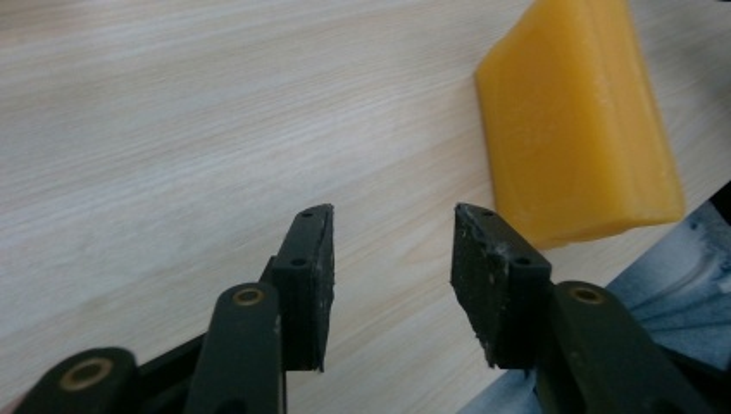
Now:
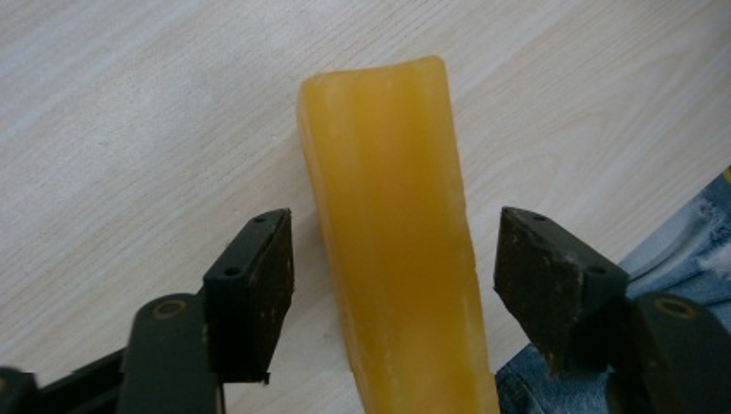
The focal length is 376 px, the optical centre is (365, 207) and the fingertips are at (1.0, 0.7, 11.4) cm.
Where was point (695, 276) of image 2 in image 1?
[712, 299]
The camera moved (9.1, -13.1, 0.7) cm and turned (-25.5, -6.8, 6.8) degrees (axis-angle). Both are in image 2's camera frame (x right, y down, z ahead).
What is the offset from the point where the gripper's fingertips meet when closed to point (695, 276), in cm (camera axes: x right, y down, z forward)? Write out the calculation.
Same point in image 1: (712, 299)
Lens distortion: small
Without the rotation = (712, 299) rotated by (25.5, 6.8, -6.8) degrees = (812, 78)
Parallax in y = 78 − 276 = -198 px
Pixels from centre = 78 − 207 = -129 px
Depth = (focal length × move down − pixels from centre × move ahead) ÷ parallax = (376 × (-13.1) − (-129) × 0.7) ÷ (-198) = (-4925.6 − (-90.3)) ÷ (-198) = -4835.3 ÷ (-198) = 24.4 cm
Right of the camera ≈ 21.7 cm
Down from the camera ≈ 4.6 cm
Offset = (right, down, depth) − fingertips = (21.7, 4.6, 24.4) − (1.0, 0.7, 11.4) = (20.7, 3.9, 13.0) cm
Is that point where the fingertips would close? no
